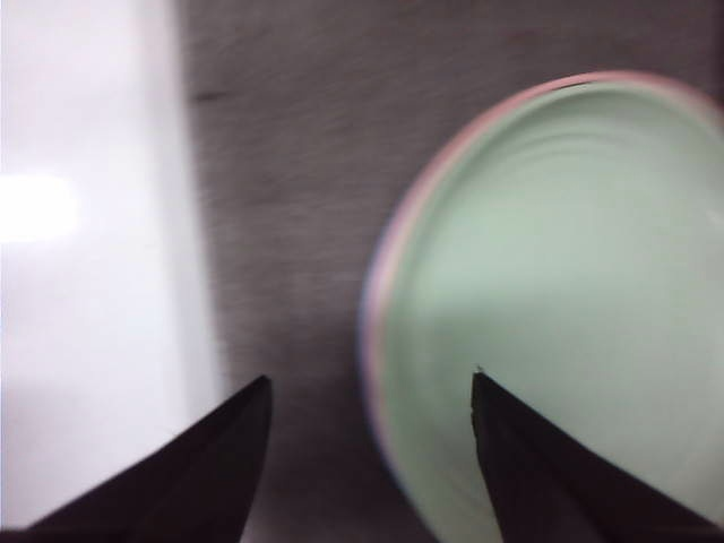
| the spot at pixel (111, 436) z-depth | 7.3 in |
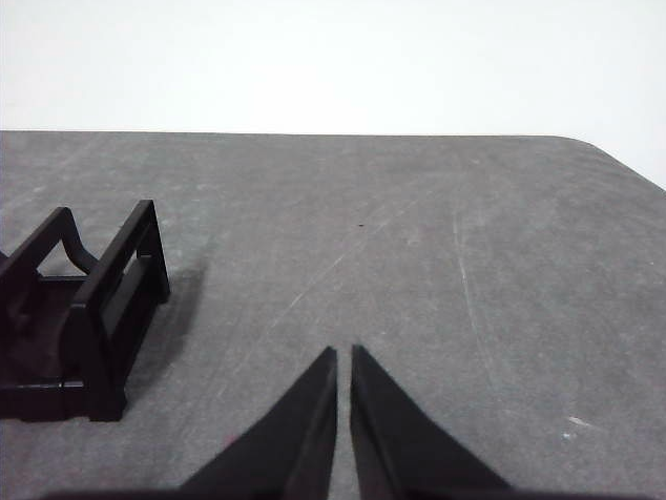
| the spot at pixel (394, 279) z-depth | 15.2 in |
